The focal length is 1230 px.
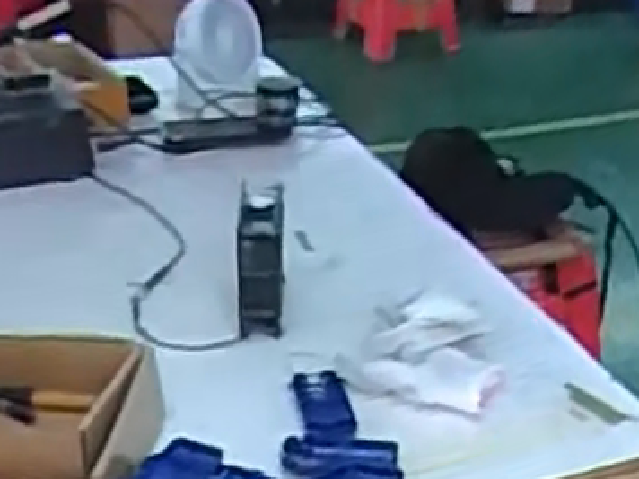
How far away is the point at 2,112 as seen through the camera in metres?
1.405

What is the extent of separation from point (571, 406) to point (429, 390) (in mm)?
153

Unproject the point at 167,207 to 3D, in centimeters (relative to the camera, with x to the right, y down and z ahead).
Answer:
(-17.5, -3.7, 147.5)

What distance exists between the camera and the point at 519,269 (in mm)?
1795

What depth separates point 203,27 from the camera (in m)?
1.758

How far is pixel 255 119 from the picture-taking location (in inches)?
65.96

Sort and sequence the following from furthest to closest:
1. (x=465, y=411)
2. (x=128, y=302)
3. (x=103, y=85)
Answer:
(x=103, y=85)
(x=128, y=302)
(x=465, y=411)

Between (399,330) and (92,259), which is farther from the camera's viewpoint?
(92,259)

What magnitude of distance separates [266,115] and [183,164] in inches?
7.38

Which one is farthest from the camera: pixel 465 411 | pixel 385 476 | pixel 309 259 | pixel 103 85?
pixel 103 85

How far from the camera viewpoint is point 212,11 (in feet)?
5.892

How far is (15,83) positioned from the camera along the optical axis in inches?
54.96

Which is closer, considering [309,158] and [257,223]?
[257,223]

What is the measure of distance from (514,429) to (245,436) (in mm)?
254

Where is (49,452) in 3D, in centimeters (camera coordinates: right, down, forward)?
(-19.0, 15.2, 90.5)

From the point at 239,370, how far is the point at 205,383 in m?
0.034

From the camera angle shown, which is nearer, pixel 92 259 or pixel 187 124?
pixel 92 259

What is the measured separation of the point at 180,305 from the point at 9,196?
30.2 centimetres

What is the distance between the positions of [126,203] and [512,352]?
499mm

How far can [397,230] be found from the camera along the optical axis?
144.7 cm

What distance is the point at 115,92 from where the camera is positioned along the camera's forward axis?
5.319ft

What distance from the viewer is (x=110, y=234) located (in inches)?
52.69

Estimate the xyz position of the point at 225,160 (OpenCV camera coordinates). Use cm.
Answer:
(-11.4, -9.7, 154.9)
